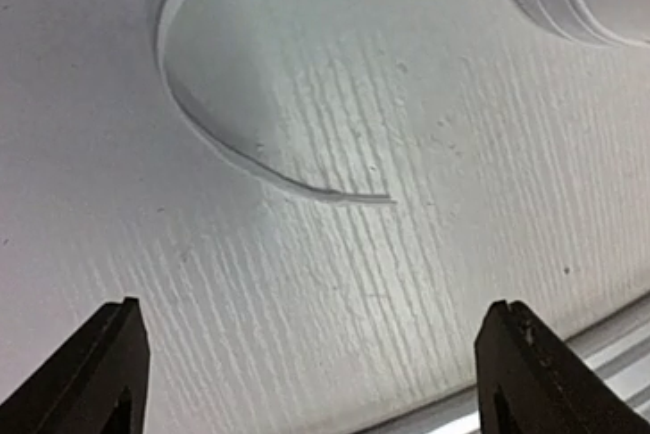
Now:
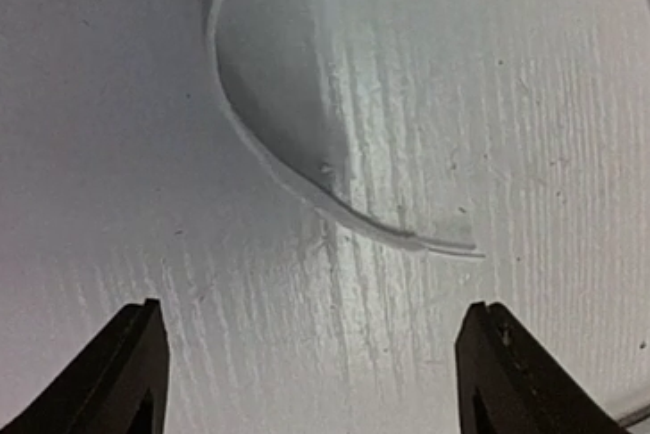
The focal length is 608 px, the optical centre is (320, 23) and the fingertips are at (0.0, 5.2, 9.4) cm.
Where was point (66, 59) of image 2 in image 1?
[59, 93]
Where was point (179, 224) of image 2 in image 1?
[159, 203]
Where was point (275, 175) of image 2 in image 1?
[223, 157]
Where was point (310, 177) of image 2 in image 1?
[248, 156]
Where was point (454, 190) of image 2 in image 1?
[363, 153]
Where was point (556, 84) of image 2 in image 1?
[431, 62]
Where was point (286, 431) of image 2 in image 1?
[268, 364]
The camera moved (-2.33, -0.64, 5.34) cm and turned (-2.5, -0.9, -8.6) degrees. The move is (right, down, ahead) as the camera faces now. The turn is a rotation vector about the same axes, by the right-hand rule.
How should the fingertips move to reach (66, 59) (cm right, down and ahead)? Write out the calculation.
Same point in image 1: (59, 93)
Lens distortion: significant, but it mostly cancels in the depth
Without the rotation = (59, 93) rotated by (2.5, 0.9, 8.6) degrees = (65, 27)
Shift in y = 27 − 59 = -32 px
Pixels from centre = 27 − 23 = 4 px
Depth = (focal length × move down − pixels from centre × move ahead) / shift = (608 × (-0.64) − 4 × 5.34) / (-32) = (-389.12 − 21.36) / (-32) = -410.48 / (-32) = 12.8 cm
Right of the camera ≈ -5.7 cm
Down from the camera ≈ 0.8 cm
From the fingertips = (right, down, depth) − fingertips = (-5.7, 0.8, 12.8) − (0.0, 5.2, 9.4) = (-5.7, -4.4, 3.4) cm
Between the fingers? no
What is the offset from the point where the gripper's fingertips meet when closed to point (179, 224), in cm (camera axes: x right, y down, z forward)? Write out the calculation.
Same point in image 1: (159, 203)
Lens distortion: significant, but it mostly cancels in the depth
Without the rotation = (159, 203) rotated by (2.5, 0.9, 8.6) degrees = (148, 149)
Shift in y = 149 − 224 = -75 px
Pixels from centre = 149 − 23 = 126 px
Depth = (focal length × move down − pixels from centre × move ahead) / shift = (608 × (-0.64) − 126 × 5.34) / (-75) = (-389.12 − 672.84) / (-75) = -1061.96 / (-75) = 14.2 cm
Right of the camera ≈ -3.5 cm
Down from the camera ≈ 4.9 cm
From the fingertips = (right, down, depth) − fingertips = (-3.5, 4.9, 14.2) − (0.0, 5.2, 9.4) = (-3.5, -0.3, 4.8) cm
Between the fingers? no
